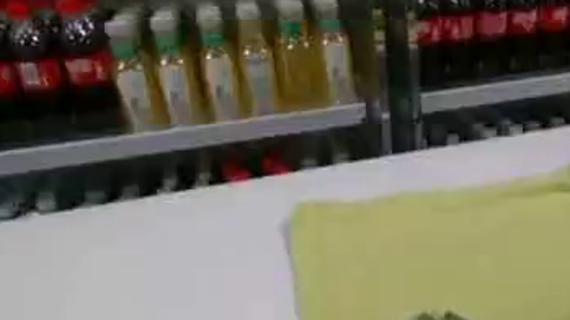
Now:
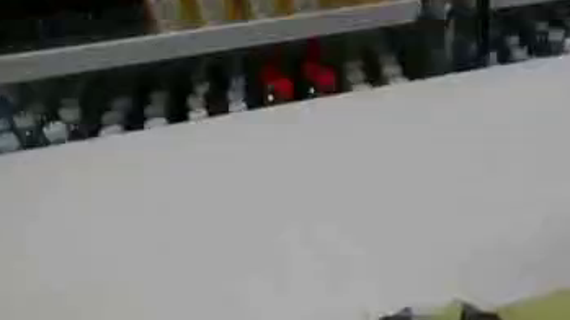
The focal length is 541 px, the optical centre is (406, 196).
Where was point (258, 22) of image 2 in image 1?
[222, 124]
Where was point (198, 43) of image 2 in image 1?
[168, 142]
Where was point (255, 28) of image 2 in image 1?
[219, 129]
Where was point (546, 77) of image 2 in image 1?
[428, 160]
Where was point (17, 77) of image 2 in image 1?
[1, 171]
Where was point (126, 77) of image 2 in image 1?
[101, 172]
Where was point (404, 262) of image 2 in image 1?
[282, 286]
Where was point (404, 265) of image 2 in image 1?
[282, 288]
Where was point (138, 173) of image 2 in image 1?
[93, 234]
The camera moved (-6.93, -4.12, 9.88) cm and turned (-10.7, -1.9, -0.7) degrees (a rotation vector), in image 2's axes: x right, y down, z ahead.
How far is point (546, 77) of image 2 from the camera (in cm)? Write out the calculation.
Same point in image 1: (428, 160)
Lens distortion: small
With the camera's turn undone = (428, 160) rotated by (10.7, 1.9, 0.7) degrees = (448, 56)
Disparity in x = 448 − 546 = -98 px
Pixels from centre = 448 − 406 = 42 px
Depth = (focal length × move right − pixels from centre × move ahead) / disparity = (541 × (-6.93) − 42 × 9.88) / (-98) = (-3749.13 − 414.96) / (-98) = -4164.09 / (-98) = 42.5 cm
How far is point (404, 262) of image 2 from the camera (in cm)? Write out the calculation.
Same point in image 1: (282, 286)
Lens distortion: small
With the camera's turn undone = (282, 286) rotated by (10.7, 1.9, 0.7) degrees = (302, 182)
Disparity in x = 302 − 404 = -102 px
Pixels from centre = 302 − 406 = -104 px
Depth = (focal length × move right − pixels from centre × move ahead) / disparity = (541 × (-6.93) − (-104) × 9.88) / (-102) = (-3749.13 − (-1027.52)) / (-102) = -2721.61 / (-102) = 26.7 cm
